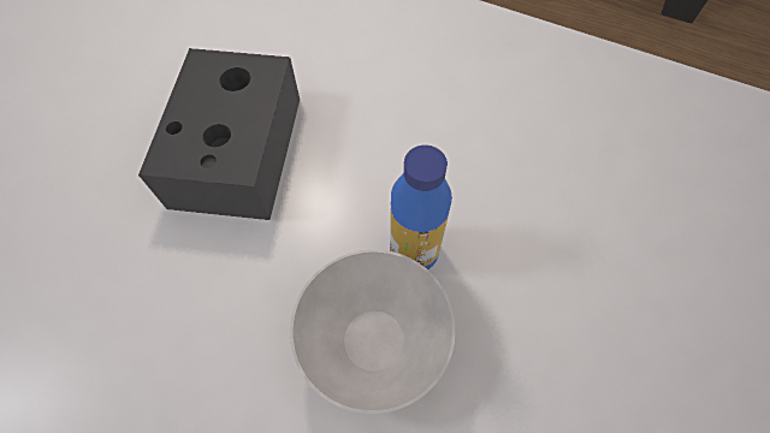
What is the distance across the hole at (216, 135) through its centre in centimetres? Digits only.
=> 2.6
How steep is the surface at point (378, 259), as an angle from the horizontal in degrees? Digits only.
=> 62
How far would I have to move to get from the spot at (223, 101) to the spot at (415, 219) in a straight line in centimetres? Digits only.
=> 23.6
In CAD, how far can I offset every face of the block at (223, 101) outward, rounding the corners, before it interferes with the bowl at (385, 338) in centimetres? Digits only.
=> 9.3
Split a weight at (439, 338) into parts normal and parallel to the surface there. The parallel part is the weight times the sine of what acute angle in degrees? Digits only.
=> 56
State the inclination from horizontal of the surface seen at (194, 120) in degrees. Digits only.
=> 0
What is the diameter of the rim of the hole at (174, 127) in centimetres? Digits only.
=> 1.5
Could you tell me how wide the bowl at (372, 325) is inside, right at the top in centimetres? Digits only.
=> 12.5
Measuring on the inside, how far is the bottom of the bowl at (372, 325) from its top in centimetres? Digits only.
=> 4.9
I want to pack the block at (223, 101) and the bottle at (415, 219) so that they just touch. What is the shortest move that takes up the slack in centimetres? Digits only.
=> 12.2
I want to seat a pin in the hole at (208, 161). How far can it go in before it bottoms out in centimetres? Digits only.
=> 0.6
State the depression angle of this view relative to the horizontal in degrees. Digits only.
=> 63
